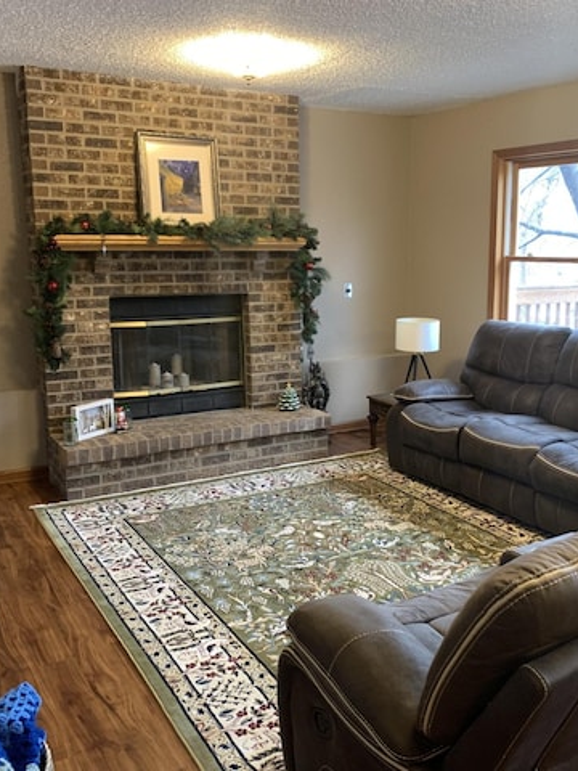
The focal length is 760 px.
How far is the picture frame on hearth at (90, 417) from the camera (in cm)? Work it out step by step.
Edge pixels: (70, 419), (114, 419)
Actual size ≈ 28.5 cm
Size in pixels = 114 − 70 = 44 px
Depth = focal length × actual size ÷ size in pixels = 760 × 28.5 ÷ 44 = 492.3 cm
